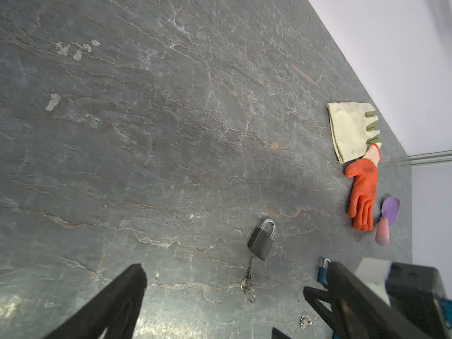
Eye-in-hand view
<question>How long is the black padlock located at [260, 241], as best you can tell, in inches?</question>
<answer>2.2 in</answer>
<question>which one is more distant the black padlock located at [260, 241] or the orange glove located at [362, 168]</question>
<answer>the orange glove</answer>
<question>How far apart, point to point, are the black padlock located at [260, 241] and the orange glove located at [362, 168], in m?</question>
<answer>0.347 m</answer>
